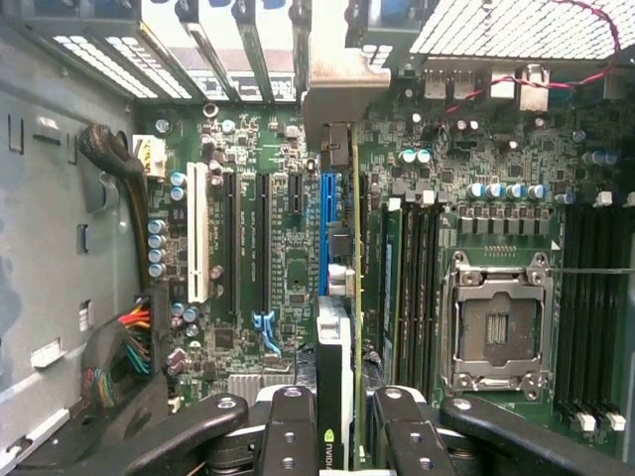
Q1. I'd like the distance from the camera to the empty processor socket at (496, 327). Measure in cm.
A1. Around 26.1cm

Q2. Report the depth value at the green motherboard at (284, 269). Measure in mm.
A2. Around 255mm

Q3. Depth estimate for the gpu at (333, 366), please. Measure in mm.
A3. Around 122mm

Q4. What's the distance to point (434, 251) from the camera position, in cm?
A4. Around 25.3cm

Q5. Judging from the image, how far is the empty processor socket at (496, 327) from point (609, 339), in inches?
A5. Around 3.1in

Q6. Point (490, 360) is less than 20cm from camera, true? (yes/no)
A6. No

